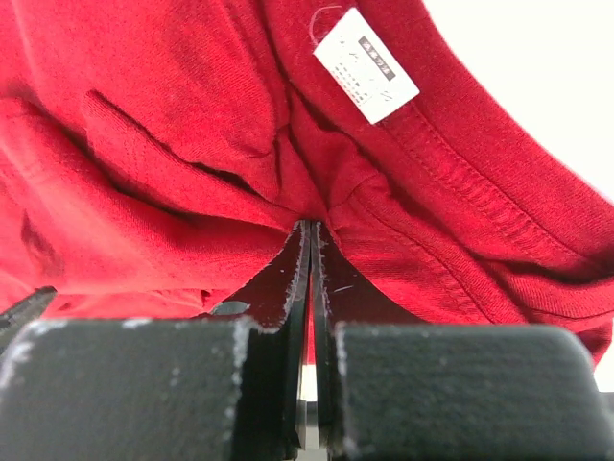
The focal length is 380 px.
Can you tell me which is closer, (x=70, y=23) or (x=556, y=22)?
(x=556, y=22)

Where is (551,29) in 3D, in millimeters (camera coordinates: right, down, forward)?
(59, -50, 91)

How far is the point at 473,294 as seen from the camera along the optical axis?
0.148 m

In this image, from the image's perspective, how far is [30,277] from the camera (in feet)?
0.730

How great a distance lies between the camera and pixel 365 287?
0.088m

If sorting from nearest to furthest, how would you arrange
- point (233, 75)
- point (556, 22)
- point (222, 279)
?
point (556, 22) → point (233, 75) → point (222, 279)

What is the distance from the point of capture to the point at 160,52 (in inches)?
4.84

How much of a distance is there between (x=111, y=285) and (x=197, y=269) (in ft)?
0.198

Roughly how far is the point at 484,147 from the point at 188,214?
0.387 ft

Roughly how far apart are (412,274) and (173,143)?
0.105 m

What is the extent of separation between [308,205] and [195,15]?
2.82 inches

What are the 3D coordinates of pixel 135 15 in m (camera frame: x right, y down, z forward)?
(-0.054, -0.067, 0.114)

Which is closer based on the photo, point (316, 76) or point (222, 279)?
point (316, 76)

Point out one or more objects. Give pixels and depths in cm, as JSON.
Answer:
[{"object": "white label", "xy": [366, 65], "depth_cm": 10.4}]

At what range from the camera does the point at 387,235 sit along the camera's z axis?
0.473 feet

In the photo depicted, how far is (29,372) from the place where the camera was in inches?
1.26

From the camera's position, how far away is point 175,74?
0.414ft

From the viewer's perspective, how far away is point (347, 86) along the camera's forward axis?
0.366 ft
